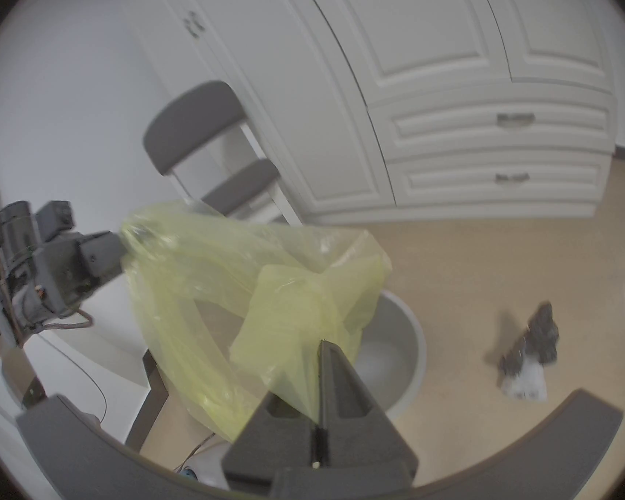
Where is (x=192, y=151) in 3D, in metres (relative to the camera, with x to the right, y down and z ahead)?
(-0.433, -0.353, 0.568)

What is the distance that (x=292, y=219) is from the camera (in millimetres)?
432

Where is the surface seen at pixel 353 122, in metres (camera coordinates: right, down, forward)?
(0.123, -0.385, 0.500)

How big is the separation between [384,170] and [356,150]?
0.370ft

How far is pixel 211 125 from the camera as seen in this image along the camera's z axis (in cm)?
52.9

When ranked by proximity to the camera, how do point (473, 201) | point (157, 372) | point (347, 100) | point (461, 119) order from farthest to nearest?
point (157, 372) → point (473, 201) → point (347, 100) → point (461, 119)

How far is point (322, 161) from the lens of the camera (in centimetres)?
65.7

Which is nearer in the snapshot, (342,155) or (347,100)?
(347,100)

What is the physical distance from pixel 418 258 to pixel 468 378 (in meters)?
0.375

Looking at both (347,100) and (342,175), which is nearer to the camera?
(347,100)

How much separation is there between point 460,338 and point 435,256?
0.875ft

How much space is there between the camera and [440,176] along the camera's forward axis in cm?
50.2

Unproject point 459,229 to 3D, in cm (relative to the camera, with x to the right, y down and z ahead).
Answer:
(50.7, -6.9, 55.0)

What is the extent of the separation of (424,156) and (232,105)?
64.3 centimetres

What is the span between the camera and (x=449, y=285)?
0.452m

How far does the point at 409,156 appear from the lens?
19.78 inches

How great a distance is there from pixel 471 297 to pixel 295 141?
74.3cm

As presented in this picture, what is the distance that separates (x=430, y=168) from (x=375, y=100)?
26.3 cm

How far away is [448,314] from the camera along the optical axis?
0.405 m

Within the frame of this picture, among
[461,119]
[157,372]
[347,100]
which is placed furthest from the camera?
[157,372]

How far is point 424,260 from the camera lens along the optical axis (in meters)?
0.547

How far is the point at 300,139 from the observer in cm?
61.7
